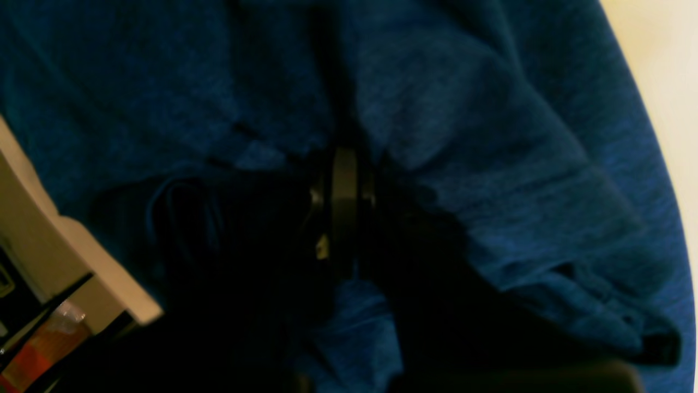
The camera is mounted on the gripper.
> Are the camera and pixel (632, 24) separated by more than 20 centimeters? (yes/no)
no
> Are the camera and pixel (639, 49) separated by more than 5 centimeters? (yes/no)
yes
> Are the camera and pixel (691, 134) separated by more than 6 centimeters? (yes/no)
yes
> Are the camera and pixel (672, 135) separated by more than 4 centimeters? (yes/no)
yes
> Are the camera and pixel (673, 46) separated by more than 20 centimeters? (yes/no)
no
